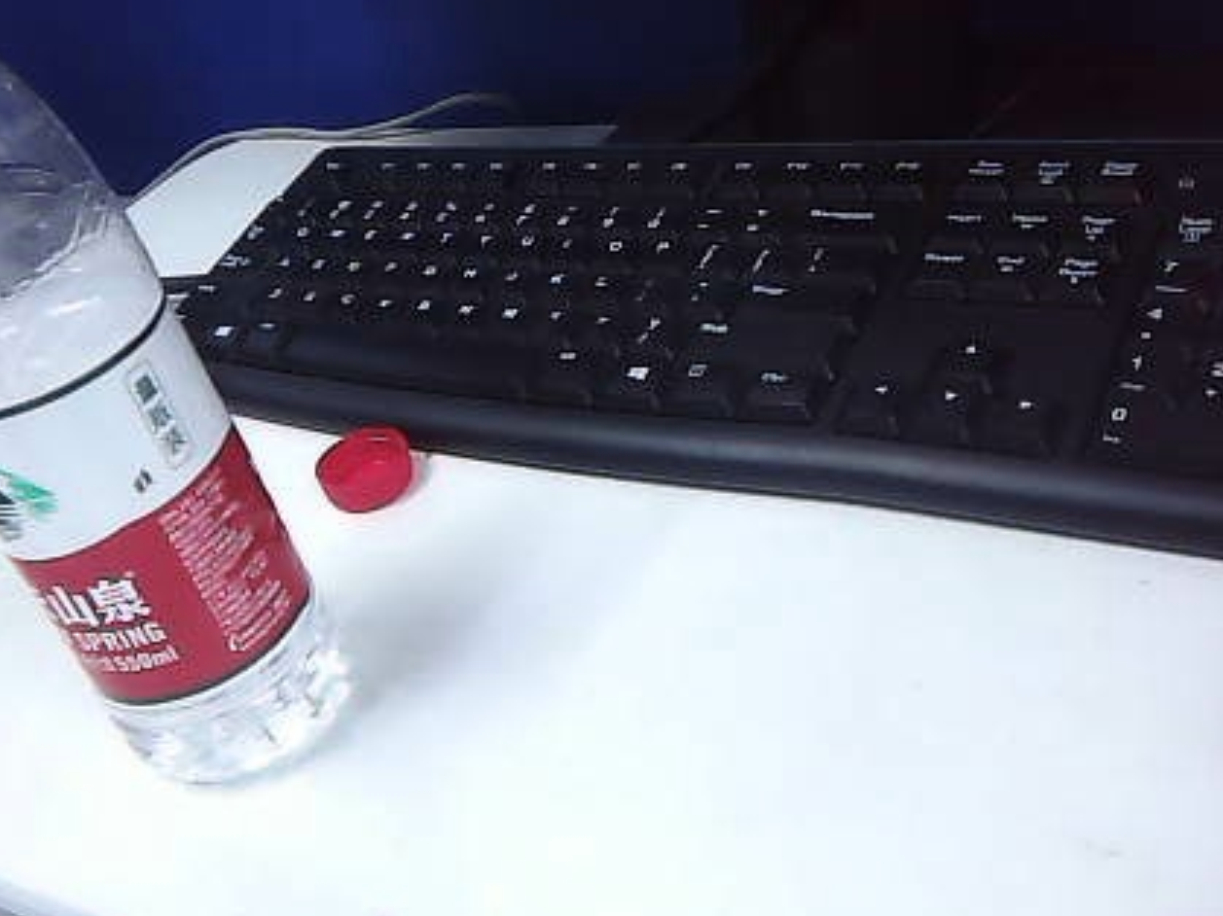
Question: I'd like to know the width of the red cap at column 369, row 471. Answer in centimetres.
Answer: 3.1cm.

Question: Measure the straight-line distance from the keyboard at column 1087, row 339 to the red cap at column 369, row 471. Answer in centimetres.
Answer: 22.1cm.

